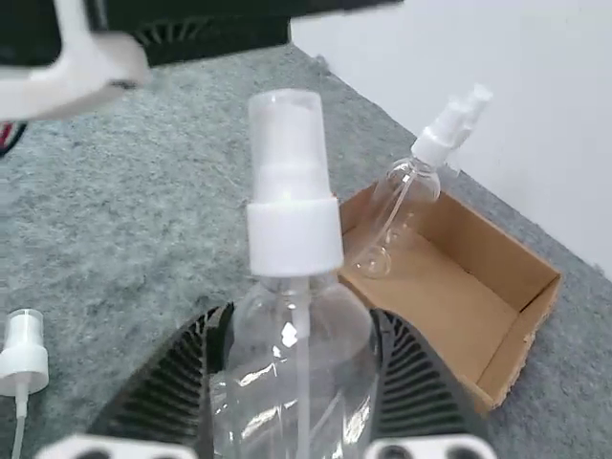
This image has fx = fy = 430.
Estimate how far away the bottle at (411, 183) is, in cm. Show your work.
Actual size ≈ 14.0 cm
Endpoints: (358, 269), (462, 104)
Size in pixels = √((462 - 358)² + (269 - 104)²) = 195 px
Distance = focal length × actual size / size in pixels = 430 × 14.0 / 195 = 30.9 cm
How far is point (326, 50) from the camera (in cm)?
56.6
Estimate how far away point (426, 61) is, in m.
0.489
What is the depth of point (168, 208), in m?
0.338
